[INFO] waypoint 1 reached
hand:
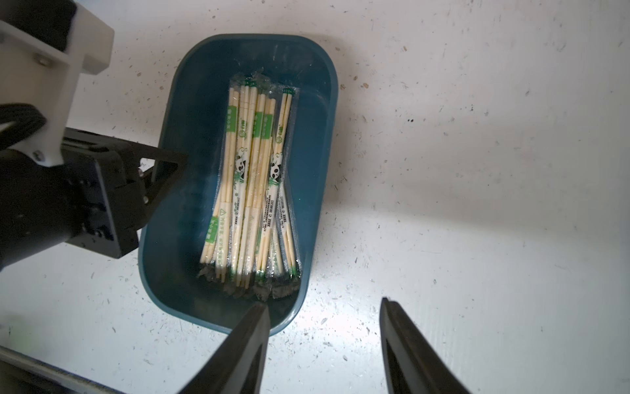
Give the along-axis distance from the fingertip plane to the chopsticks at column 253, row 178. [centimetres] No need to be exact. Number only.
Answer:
17
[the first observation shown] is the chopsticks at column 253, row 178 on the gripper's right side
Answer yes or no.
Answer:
no
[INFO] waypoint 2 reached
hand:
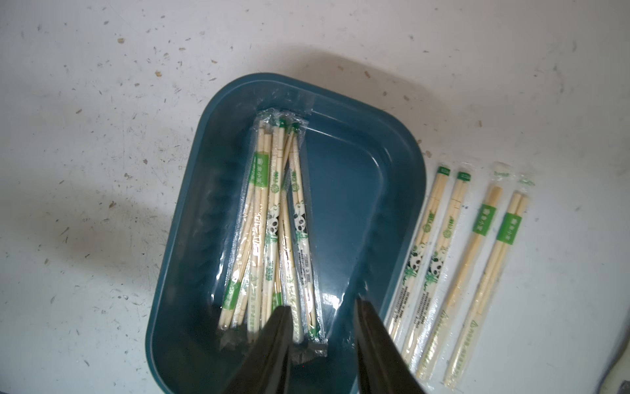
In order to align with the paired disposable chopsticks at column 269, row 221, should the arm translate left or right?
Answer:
left
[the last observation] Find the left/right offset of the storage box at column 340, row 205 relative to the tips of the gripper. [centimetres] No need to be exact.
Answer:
right 2
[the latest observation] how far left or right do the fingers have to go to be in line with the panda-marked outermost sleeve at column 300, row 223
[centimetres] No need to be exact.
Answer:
left 2
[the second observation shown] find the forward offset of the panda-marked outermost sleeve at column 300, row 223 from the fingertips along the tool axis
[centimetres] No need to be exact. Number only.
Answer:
12
